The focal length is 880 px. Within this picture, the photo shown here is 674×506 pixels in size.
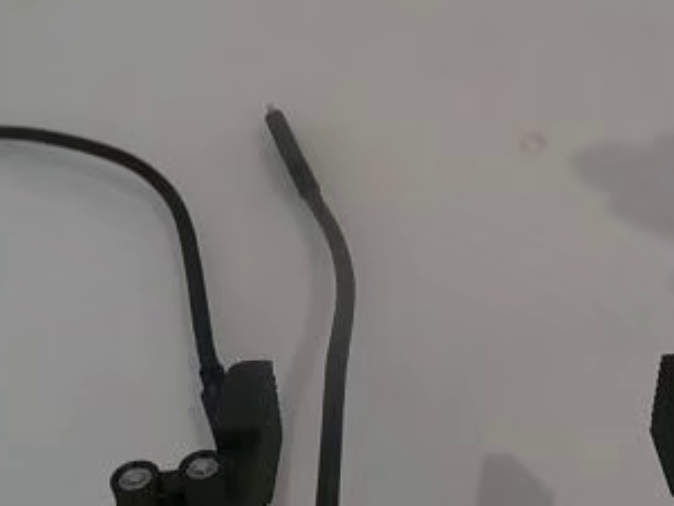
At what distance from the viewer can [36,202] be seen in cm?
30.8

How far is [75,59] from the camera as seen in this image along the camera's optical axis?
351 millimetres

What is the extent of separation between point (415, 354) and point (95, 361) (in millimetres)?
93

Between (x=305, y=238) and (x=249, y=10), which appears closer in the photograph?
(x=305, y=238)

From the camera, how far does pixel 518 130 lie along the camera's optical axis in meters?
0.309

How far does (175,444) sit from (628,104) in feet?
0.641

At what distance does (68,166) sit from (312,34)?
106mm

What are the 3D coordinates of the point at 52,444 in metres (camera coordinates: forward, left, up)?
(0.247, 0.077, -0.052)

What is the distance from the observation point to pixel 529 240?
27.5cm

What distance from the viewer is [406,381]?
248 millimetres

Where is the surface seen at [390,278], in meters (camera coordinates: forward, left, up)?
(0.271, -0.017, -0.008)

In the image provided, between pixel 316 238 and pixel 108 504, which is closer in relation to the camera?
pixel 108 504

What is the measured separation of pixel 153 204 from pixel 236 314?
0.057m

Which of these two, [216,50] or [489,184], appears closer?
[489,184]

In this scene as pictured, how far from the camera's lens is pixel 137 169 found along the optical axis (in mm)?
303

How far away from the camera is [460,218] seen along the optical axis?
0.931ft

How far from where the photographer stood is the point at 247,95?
1.087 ft
